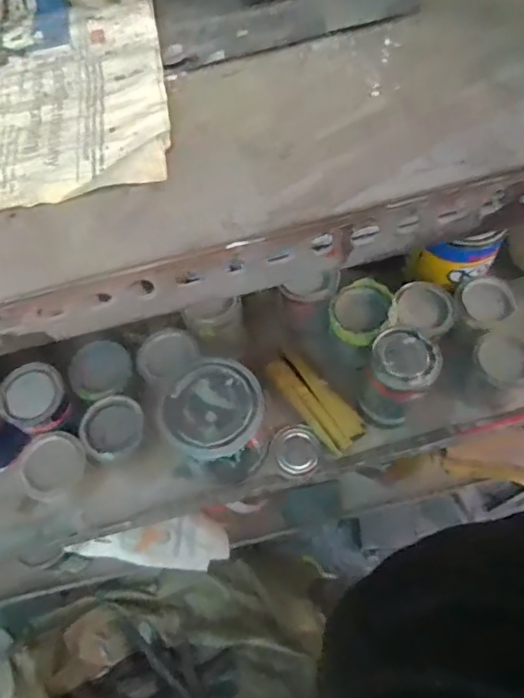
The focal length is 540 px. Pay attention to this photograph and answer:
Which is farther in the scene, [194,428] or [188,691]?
[188,691]

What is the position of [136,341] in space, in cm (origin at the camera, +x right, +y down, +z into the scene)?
(-15.1, -0.9, 64.7)

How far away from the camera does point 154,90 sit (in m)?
0.299

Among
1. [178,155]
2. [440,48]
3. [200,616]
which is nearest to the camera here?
[178,155]

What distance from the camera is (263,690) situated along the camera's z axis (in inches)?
40.01

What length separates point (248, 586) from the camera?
115.6 centimetres

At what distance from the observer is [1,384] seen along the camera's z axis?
0.589m

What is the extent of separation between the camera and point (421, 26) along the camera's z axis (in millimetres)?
311

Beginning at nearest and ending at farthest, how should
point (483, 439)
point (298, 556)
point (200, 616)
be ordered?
point (483, 439) < point (200, 616) < point (298, 556)

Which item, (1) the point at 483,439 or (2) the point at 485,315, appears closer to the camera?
(2) the point at 485,315

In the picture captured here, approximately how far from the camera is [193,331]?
2.084 ft

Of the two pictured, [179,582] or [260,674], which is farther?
[179,582]

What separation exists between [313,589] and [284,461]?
801 mm

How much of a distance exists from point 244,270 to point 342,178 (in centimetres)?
6.9

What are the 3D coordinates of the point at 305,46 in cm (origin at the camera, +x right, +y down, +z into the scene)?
(2.6, -17.8, 31.6)

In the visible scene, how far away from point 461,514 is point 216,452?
944 mm

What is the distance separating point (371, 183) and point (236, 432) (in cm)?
32.7

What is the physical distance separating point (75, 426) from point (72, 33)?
40.4 centimetres

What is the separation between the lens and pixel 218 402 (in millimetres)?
535

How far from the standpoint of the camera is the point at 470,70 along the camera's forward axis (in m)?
0.288

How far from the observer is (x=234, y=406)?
0.531 m

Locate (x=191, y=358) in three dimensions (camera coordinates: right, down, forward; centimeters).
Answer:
(-8.4, 1.2, 63.8)

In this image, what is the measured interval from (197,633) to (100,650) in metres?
0.199
